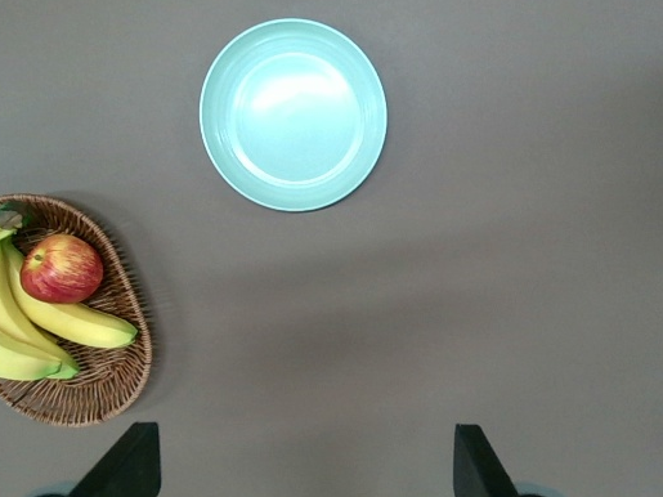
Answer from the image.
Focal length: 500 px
Query: lateral delta fingertips to the plate located at column 291, row 102
Result: Left: 0.043 m
Query: As viewed from the wrist camera, by how much is the plate located at column 291, row 102 above or below the gripper's line?
Result: Up: 0.185 m
Query: How far to go forward till I'm level with the plate located at column 291, row 102?
Result: ~0.394 m
